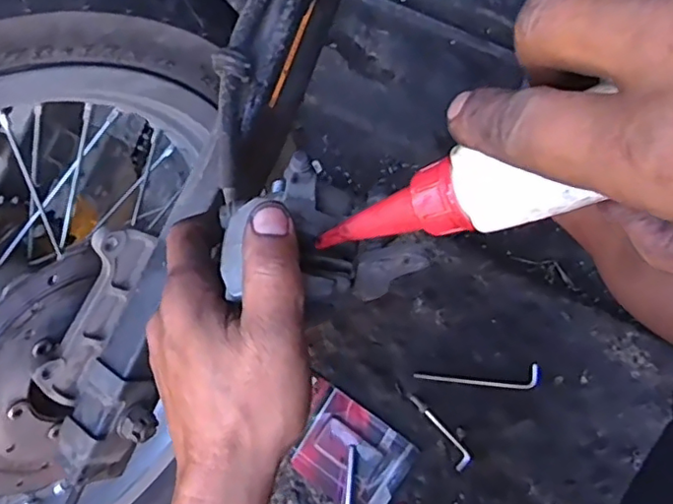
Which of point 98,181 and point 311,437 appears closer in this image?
point 98,181

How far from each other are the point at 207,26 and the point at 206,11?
1.8 centimetres

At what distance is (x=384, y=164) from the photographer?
0.842 metres

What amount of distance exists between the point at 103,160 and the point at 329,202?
30.7 cm

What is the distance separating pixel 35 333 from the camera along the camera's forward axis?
39.3 cm

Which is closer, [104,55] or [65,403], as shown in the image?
[104,55]

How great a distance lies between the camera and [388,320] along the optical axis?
0.746 metres

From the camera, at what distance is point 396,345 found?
0.740 meters

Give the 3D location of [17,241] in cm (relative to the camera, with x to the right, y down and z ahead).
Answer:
(-26.4, -0.9, 47.6)

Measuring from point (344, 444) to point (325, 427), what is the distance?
0.029 m

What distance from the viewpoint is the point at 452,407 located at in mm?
711

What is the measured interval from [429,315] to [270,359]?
1.712ft

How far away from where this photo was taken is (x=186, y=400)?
258 mm

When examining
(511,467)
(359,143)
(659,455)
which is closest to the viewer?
(659,455)

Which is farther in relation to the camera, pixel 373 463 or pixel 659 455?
pixel 373 463

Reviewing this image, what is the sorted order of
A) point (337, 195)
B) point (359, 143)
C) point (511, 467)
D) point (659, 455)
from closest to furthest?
point (337, 195) → point (659, 455) → point (511, 467) → point (359, 143)

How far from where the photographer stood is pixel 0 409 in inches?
15.49

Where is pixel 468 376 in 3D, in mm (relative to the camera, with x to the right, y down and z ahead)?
(160, 151, 727)

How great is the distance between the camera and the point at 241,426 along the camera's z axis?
0.818 feet

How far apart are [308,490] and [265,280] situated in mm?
525

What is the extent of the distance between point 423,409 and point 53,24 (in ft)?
1.855

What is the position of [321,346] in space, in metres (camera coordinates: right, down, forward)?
(-0.019, 0.119, 0.738)

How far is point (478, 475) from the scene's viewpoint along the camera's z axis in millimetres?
698
